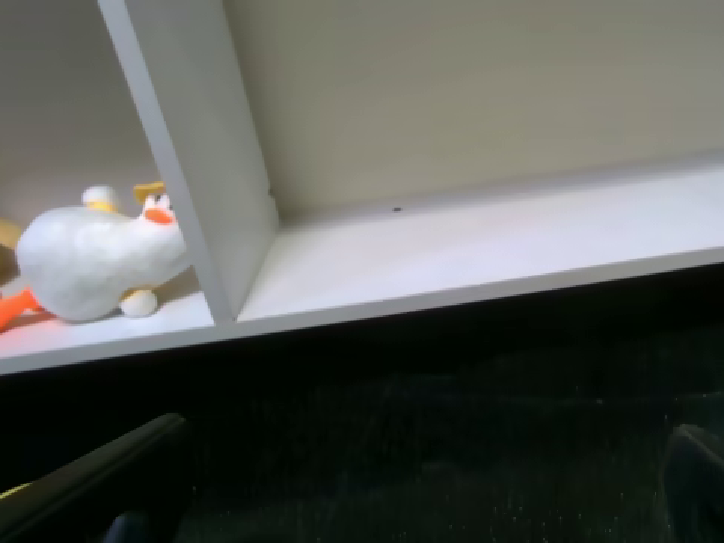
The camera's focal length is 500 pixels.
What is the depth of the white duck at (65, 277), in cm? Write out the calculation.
True size ~ 7.4 cm
Edges: (56, 208), (72, 320)
Size in pixels = sqrt((72 - 56)**2 + (320 - 208)**2) = 113 px
Distance = focal length * true size / size in pixels = 500 * 7.4 / 113 = 32.7 cm
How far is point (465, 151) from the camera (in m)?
0.481
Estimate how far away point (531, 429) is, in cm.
31.6
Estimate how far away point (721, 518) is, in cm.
7.8
